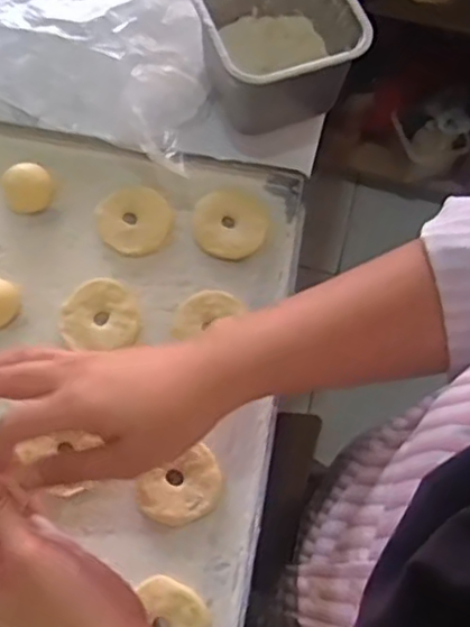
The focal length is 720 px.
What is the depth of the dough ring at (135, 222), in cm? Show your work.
Endpoints: (96, 221), (174, 221)
Physical span: about 6.2 cm
Span in the image = 174 - 96 = 78 px
Depth = focal length * physical span / span in the image = 720 * 6.2 / 78 = 57.2 cm
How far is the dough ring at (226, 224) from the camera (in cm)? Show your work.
Endpoints: (192, 224), (270, 224)
Physical span: about 6.3 cm
Span in the image = 270 - 192 = 78 px
Depth = focal length * physical span / span in the image = 720 * 6.3 / 78 = 58.2 cm
